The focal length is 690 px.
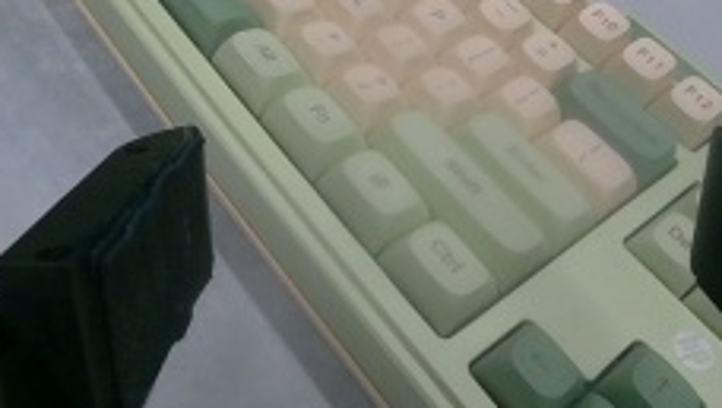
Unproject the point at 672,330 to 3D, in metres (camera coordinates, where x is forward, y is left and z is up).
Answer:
(0.158, -0.072, -0.029)

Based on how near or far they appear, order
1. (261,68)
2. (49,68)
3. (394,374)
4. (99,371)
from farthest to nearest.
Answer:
(49,68), (261,68), (394,374), (99,371)

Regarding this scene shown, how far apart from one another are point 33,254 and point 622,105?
16.5cm

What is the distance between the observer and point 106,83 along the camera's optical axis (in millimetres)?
193

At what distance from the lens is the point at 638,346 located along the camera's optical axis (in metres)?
0.153

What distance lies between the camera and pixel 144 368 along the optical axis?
0.257 feet

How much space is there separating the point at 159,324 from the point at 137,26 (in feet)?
0.403

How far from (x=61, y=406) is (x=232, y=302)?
92mm

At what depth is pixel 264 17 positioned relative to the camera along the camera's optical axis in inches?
7.42

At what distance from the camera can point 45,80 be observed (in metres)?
0.189

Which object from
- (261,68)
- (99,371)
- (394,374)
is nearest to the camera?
(99,371)

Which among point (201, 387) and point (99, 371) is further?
point (201, 387)

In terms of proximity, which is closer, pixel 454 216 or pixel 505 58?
pixel 454 216

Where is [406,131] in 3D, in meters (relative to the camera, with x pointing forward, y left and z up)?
(0.168, -0.011, 0.018)

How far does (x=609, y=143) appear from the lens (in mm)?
185

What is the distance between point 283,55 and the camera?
6.96 inches

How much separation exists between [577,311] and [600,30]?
3.79 inches

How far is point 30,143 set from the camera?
0.576 ft

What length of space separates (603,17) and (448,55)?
2.20 inches

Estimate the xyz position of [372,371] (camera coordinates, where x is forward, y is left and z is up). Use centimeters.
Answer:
(15.1, -0.3, -3.6)

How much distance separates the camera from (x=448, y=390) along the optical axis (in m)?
0.140

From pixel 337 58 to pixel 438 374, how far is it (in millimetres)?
85
